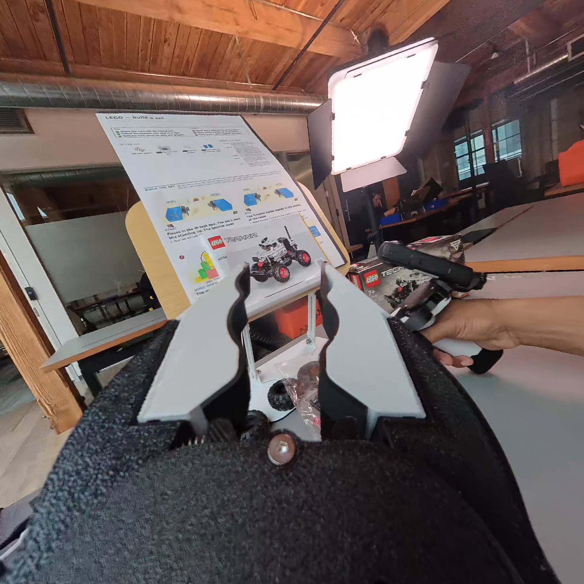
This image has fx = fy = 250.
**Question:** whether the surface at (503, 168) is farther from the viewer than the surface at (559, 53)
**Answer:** No.

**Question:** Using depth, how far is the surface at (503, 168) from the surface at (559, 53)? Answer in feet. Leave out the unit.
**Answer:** 12.5

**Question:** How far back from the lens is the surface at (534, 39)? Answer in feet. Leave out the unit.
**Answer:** 13.7

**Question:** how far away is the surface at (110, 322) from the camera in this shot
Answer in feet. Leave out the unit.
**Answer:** 10.7

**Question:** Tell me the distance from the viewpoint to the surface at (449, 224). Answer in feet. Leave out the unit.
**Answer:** 12.4

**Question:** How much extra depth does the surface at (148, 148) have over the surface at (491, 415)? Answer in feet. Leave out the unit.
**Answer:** 0.5

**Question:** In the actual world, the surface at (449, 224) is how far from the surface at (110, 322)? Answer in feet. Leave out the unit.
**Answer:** 16.7

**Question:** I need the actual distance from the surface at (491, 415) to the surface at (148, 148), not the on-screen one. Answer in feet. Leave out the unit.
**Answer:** 2.0

